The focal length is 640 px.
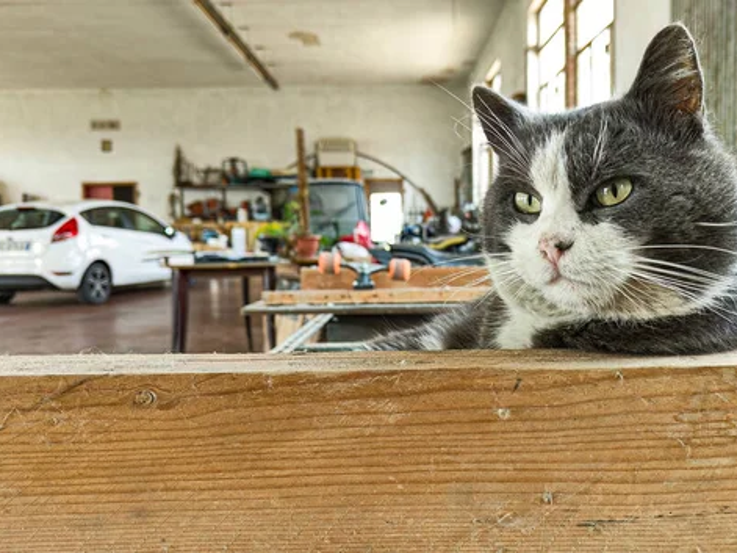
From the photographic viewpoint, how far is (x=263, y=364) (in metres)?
0.56

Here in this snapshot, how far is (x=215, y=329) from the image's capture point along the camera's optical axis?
18.4 ft

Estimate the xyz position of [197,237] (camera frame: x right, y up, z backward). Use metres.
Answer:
(-3.22, 0.74, -12.28)

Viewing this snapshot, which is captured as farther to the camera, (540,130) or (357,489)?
(540,130)

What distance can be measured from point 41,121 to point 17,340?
1048cm

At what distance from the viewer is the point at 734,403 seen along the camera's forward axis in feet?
1.65

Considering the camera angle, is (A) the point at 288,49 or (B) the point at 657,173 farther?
(A) the point at 288,49

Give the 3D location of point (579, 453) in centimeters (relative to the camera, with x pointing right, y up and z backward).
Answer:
(18, -15, -52)

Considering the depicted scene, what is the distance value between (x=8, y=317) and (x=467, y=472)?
7.12m

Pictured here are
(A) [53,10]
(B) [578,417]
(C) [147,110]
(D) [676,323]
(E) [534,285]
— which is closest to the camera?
(B) [578,417]

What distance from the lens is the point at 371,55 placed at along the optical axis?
10881 millimetres

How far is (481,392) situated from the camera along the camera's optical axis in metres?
0.52

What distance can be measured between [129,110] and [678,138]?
1450 cm

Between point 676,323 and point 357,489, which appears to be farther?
point 676,323

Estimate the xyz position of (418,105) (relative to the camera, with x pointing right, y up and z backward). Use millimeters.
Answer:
(1057, 3574, -13290)

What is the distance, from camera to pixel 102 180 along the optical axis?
14.0m

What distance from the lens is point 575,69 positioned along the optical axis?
5.53m

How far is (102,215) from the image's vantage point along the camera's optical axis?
8536mm

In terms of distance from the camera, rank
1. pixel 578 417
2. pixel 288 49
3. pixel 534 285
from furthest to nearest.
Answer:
pixel 288 49 → pixel 534 285 → pixel 578 417

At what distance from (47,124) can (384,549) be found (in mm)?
15455

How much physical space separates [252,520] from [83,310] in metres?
7.23

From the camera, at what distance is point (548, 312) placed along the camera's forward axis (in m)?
0.82

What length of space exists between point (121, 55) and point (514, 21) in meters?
6.77
